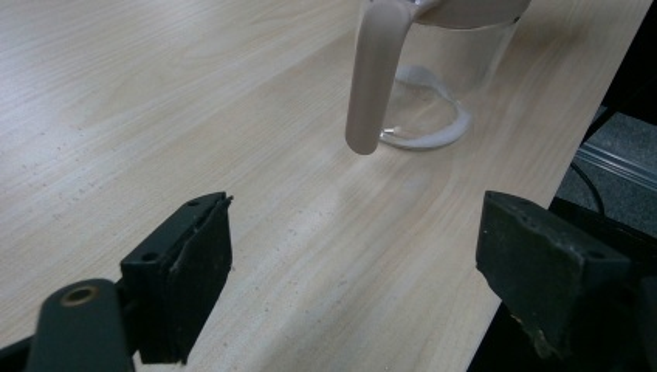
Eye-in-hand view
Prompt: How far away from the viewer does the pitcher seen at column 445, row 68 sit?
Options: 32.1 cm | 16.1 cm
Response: 16.1 cm

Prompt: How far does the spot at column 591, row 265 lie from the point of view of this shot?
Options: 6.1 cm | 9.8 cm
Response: 6.1 cm

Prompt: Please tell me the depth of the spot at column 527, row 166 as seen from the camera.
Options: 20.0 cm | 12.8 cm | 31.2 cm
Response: 20.0 cm

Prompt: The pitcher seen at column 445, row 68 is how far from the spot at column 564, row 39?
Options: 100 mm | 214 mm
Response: 214 mm

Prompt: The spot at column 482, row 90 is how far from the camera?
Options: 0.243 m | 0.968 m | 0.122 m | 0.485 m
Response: 0.243 m

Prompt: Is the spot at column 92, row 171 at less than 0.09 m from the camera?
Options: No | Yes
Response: No

